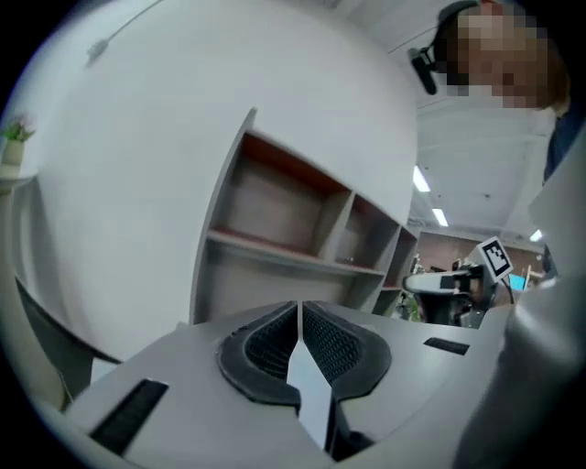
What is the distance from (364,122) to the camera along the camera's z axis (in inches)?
20.03

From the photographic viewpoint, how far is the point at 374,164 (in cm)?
56.5

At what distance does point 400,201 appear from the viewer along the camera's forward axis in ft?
2.267

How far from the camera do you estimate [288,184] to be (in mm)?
419

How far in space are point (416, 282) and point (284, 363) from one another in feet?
0.684

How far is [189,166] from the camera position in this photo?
304 mm

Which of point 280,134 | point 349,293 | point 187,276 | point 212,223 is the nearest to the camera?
point 212,223

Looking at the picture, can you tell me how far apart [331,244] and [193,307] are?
37.9 centimetres

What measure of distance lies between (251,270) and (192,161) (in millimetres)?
364

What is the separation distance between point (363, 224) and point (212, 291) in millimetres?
632

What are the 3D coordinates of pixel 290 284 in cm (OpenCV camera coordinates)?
(-1.8, 17.8, 47.5)

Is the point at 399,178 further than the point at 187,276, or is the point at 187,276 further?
the point at 399,178

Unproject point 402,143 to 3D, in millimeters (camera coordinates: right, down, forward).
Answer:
(672, -576, 649)

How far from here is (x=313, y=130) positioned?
16.85 inches

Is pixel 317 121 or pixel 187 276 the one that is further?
pixel 317 121

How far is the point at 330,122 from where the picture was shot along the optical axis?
44.6 centimetres

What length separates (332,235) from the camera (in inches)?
15.20

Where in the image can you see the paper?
(308, 385)
